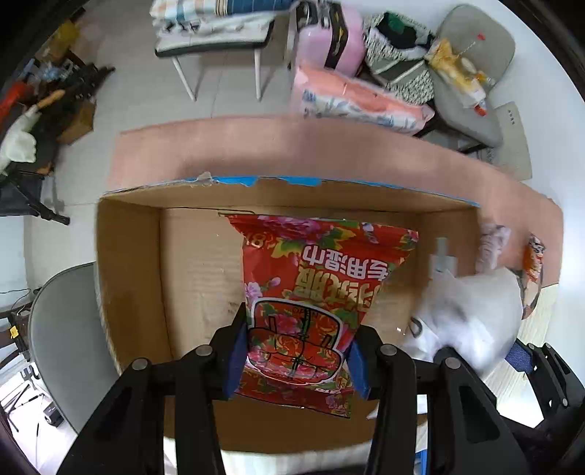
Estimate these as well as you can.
Input: Give a pixel on the open cardboard box, and its distance along the optical axis in inches. (Use "not visible" if it's out of view.)
Output: 128,278, 7 in
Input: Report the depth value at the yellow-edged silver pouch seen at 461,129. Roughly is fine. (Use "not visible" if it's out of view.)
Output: not visible
Input: How distant is point 418,155 from point 356,151? Roughly is fine.
Output: 4 in
